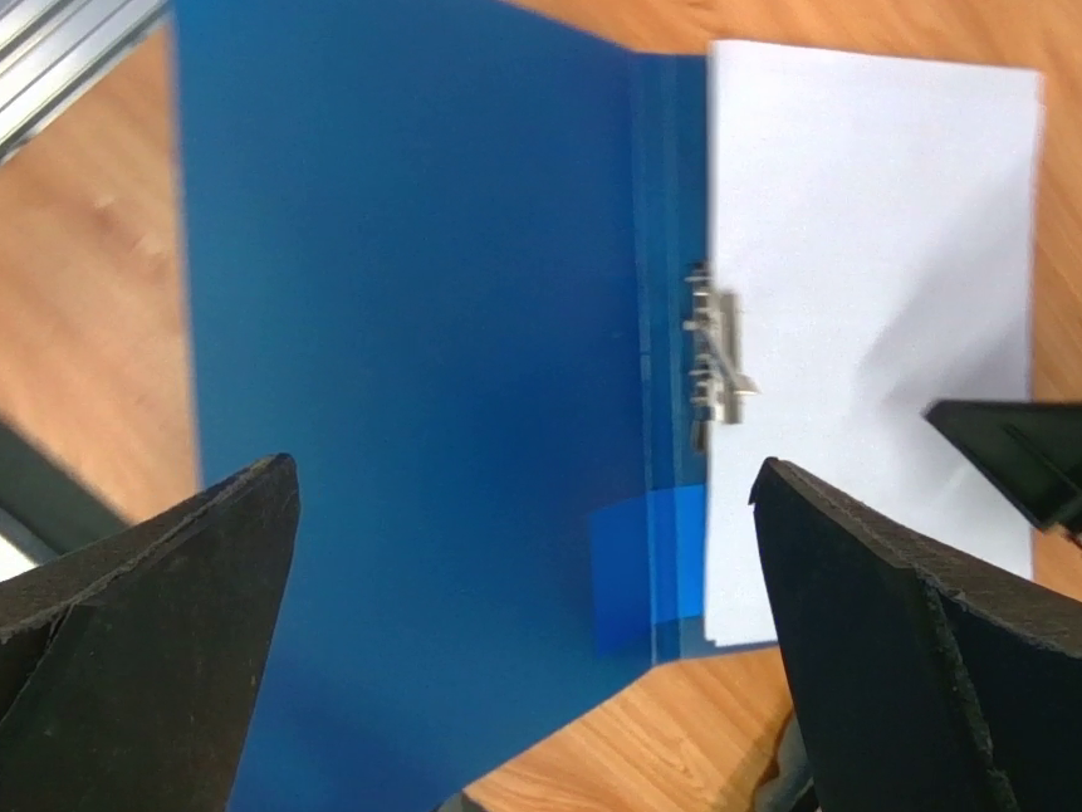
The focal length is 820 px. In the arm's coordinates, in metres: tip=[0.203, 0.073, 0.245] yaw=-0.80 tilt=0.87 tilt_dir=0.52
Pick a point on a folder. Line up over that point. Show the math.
Folder: pixel (465, 314)
Spot straight below the gripper: (385, 391)
Offset right in the image ≈ 0.038 m
Offset up in the image ≈ 0.036 m
Image right, in the arm's axes = (cos(yaw), sin(yaw)) = (cos(-0.80), sin(-0.80)) = (0.697, -0.717)
Image up, in the arm's axes = (-sin(yaw), cos(yaw)) = (0.717, 0.697)
Move = offset right * image right + offset up * image up = 0.038 * (0.697, -0.717) + 0.036 * (0.717, 0.697) = (0.052, -0.002) m
New position = tip + move = (0.203, 0.073) + (0.052, -0.002) = (0.255, 0.071) m
Distance to move = sqrt(0.052^2 + (-0.002)^2) = 0.052 m
Lined up to begin with (within 0.02 m)? 0.052 >= 0.02, so no
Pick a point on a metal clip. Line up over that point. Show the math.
Metal clip: pixel (723, 384)
Spot straight below the gripper: (385, 391)
Offset right in the image ≈ 0.176 m
Offset up in the image ≈ 0.002 m
Image right, in the arm's axes = (cos(yaw), sin(yaw)) = (cos(-0.80), sin(-0.80)) = (0.697, -0.717)
Image up, in the arm's axes = (-sin(yaw), cos(yaw)) = (0.717, 0.697)
Move = offset right * image right + offset up * image up = 0.176 * (0.697, -0.717) + 0.002 * (0.717, 0.697) = (0.124, -0.125) m
New position = tip + move = (0.203, 0.073) + (0.124, -0.125) = (0.327, -0.052) m
Distance to move = sqrt(0.124^2 + (-0.125)^2) = 0.176 m
Lined up to begin with (within 0.02 m)? 0.176 >= 0.02, so no
